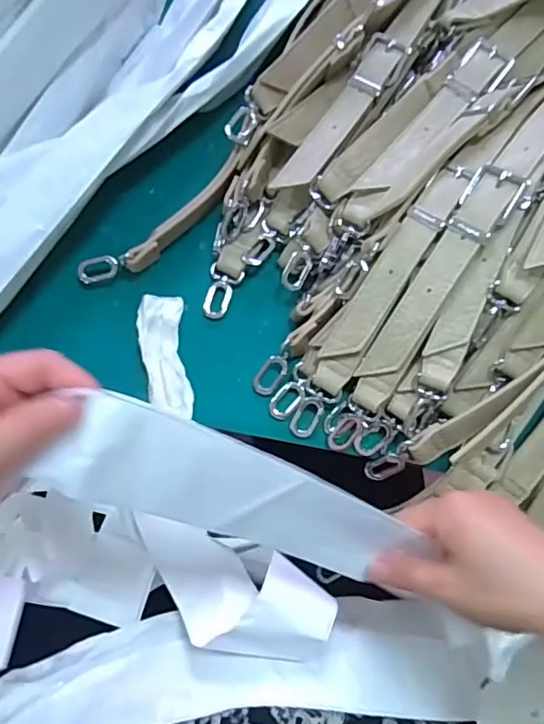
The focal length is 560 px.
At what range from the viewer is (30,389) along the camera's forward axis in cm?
27.3

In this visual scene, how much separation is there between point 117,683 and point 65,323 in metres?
0.263

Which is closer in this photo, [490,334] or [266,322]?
[490,334]

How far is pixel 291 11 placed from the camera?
0.461 meters

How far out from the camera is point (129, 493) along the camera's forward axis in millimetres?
287

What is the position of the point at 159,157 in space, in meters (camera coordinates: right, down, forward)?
(-0.090, -0.163, 0.451)

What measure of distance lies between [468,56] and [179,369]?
0.321 m

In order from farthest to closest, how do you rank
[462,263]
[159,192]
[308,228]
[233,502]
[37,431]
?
[159,192] → [308,228] → [462,263] → [233,502] → [37,431]

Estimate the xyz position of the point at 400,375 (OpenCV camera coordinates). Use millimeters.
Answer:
(86, 9, 376)

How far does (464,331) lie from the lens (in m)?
0.369

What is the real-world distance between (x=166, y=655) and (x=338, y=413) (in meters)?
0.218

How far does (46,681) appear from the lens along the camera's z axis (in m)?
0.437

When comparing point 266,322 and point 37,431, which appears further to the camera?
point 266,322

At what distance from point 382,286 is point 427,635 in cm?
26.9

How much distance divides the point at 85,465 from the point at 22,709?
10.98 inches

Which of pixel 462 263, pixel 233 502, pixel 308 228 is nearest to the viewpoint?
pixel 233 502

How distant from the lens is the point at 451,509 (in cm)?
31.3

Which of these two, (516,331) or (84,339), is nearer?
(516,331)

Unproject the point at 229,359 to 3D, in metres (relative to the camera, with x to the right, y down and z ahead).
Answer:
(-0.031, -0.002, 0.409)

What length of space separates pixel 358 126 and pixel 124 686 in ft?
1.460

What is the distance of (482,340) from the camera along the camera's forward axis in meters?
0.375

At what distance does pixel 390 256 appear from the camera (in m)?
0.376

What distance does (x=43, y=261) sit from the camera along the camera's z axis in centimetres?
42.6
